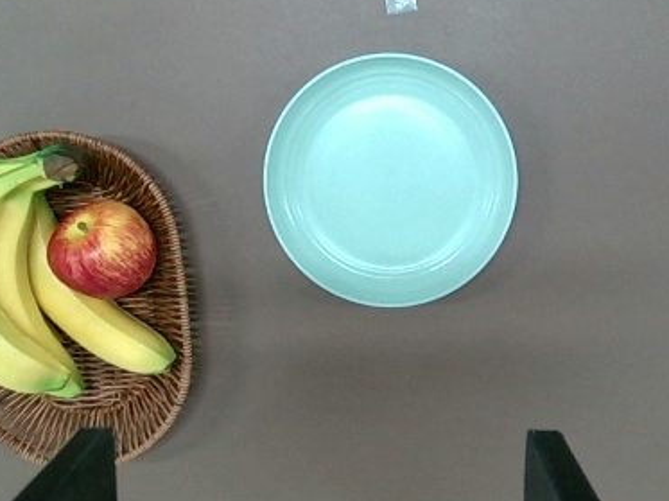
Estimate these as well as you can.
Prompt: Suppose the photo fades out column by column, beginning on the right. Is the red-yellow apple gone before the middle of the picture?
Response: no

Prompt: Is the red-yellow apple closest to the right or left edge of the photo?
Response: left

